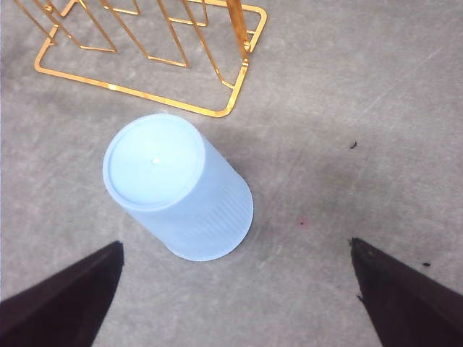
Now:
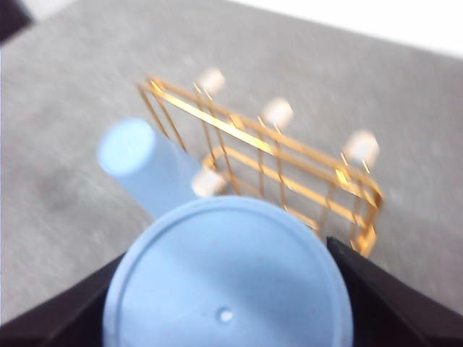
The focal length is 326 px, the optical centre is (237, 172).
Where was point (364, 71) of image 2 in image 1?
out of view
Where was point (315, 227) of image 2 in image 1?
[205, 29]
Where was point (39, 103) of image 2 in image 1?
out of view
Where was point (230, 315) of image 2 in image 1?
moved
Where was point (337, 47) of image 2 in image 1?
out of view
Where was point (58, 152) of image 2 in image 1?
out of view
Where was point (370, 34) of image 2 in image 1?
out of view
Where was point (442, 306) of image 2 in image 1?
on the gripper
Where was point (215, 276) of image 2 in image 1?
moved
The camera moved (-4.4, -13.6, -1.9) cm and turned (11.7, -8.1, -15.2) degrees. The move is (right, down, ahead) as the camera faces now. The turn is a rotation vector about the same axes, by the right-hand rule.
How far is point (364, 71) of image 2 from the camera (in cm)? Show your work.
Same point in image 1: out of view, so can't triangulate
Depth ≈ 51.0 cm
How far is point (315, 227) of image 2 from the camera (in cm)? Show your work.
Same point in image 1: (205, 29)
Lens distortion: small
With the camera's turn undone = (205, 29) rotated by (-11.7, 8.1, 15.2) degrees = (279, 105)
Shift in y = 105 - 227 = -122 px
Pixels from centre = 105 - 172 = -67 px
Depth = (focal length × move down - pixels from centre × move ahead) / shift = (326 × (-13.6) - (-67) × (-1.9)) / (-122) = (-4433.6 - 127.3) / (-122) = -4560.9 / (-122) = 37.4 cm
